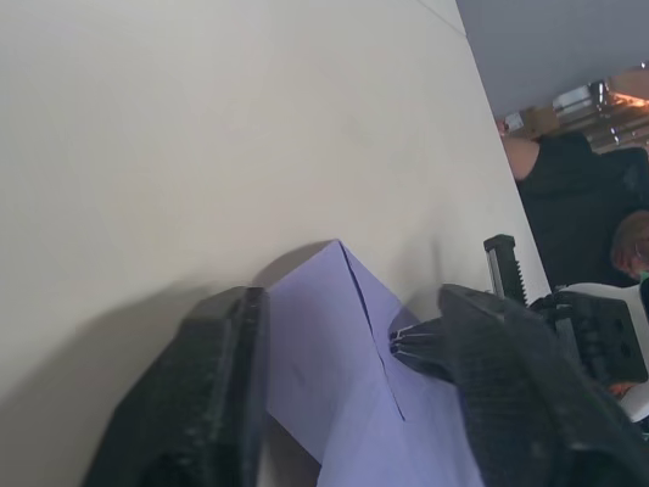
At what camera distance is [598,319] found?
0.652ft

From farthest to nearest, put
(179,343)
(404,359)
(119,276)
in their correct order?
(404,359), (119,276), (179,343)

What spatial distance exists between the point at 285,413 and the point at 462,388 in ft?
0.122

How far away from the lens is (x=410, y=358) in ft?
0.562

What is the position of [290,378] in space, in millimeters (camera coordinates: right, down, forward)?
(-8, 30, 105)

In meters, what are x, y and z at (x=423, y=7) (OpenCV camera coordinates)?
(0.077, -0.184, 0.382)

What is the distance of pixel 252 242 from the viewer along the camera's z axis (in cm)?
12.4

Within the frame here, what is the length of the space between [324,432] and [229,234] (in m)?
0.052

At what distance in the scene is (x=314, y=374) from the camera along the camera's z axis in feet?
0.374

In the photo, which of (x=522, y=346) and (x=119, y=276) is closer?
(x=522, y=346)

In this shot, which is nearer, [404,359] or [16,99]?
[16,99]

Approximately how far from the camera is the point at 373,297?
6.58 inches

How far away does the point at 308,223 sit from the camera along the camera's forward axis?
5.92 inches

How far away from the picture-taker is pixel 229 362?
0.212 feet

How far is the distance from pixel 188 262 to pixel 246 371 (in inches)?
1.83

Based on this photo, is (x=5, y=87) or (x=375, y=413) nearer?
(x=5, y=87)

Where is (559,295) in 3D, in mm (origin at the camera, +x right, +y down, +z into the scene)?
(106, 23, 217)

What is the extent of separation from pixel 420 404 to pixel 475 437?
0.105 metres

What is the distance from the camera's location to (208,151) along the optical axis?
122 millimetres

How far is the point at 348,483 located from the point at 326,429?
15 millimetres

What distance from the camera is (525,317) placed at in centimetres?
7.4

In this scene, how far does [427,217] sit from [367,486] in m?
0.163

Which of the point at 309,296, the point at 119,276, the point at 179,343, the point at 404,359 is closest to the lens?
the point at 179,343
